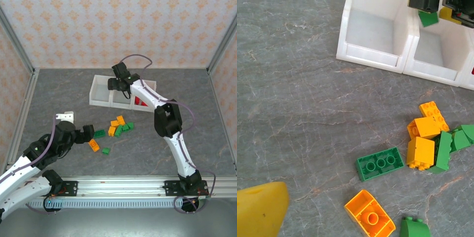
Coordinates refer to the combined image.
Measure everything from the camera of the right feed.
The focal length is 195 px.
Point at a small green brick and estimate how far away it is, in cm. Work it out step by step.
Pixel: (413, 228)
Edges: (400, 226), (427, 226)
Apparent span = 427 − 400 = 27 px
Physical span ≈ 3.6 cm
Depth = focal length × physical span / apparent span = 195 × 3.6 / 27 = 26.0 cm
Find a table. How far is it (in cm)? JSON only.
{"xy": [287, 108], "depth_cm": 29.4}
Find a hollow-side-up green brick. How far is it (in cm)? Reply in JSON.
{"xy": [379, 163], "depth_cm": 28.4}
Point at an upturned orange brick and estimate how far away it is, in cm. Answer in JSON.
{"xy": [369, 217], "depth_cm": 23.5}
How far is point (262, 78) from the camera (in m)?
0.30
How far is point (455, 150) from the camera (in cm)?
31.5
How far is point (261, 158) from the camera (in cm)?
25.6
